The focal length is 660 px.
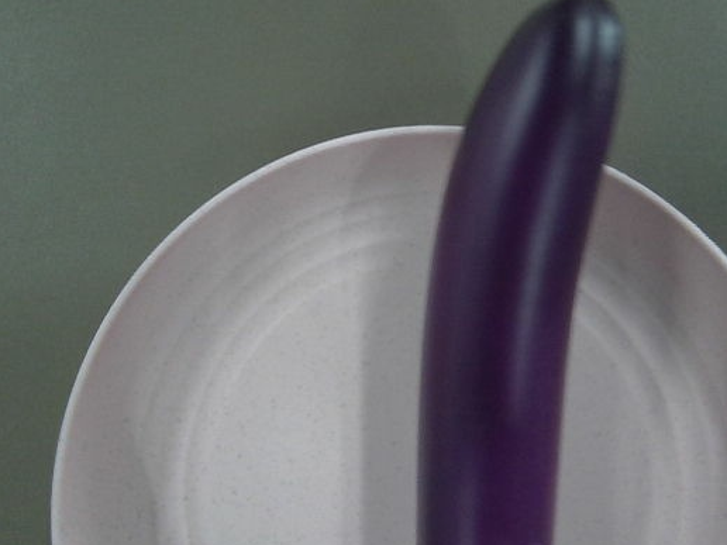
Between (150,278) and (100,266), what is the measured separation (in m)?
0.037

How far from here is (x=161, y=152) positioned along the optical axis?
0.239 meters

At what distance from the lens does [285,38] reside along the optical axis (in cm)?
23.8

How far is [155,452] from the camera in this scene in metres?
0.216

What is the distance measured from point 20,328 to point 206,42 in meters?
0.122

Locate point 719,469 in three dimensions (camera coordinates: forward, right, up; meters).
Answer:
(0.203, 0.113, -0.063)

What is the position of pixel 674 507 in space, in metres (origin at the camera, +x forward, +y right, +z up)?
(0.207, 0.100, -0.076)

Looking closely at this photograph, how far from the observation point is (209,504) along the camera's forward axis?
218 millimetres

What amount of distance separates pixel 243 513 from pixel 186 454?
0.087 feet

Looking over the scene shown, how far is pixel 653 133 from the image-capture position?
0.735ft

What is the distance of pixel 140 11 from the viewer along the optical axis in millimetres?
244

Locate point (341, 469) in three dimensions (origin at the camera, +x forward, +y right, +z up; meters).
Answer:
(0.216, -0.007, -0.064)

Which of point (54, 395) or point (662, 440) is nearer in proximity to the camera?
point (662, 440)

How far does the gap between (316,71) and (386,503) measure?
15.1 cm

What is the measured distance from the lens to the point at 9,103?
0.246m

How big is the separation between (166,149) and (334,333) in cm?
9.1

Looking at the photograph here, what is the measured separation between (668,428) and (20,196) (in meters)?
0.239

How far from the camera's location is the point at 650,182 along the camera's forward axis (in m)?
0.221

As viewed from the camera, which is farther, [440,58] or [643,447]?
[440,58]

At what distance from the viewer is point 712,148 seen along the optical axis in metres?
0.222
